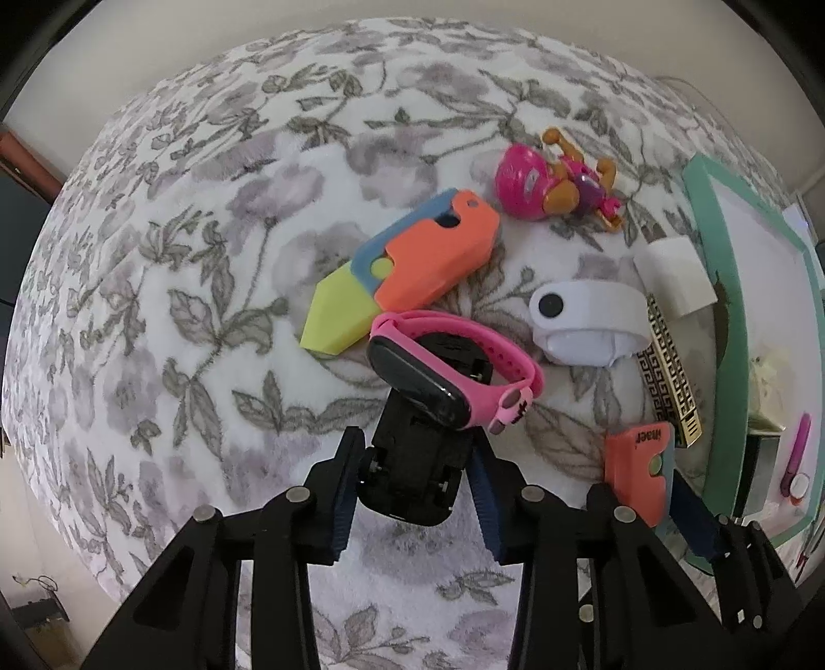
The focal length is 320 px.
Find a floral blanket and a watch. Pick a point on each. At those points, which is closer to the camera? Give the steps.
Floral blanket: pixel (161, 387), depth ≈ 15.0 cm
Watch: pixel (445, 394), depth ≈ 9.9 cm
Comparison: 9.9 < 15.0
Answer: watch
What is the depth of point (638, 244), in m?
0.149
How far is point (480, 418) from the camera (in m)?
0.100
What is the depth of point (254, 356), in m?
0.150
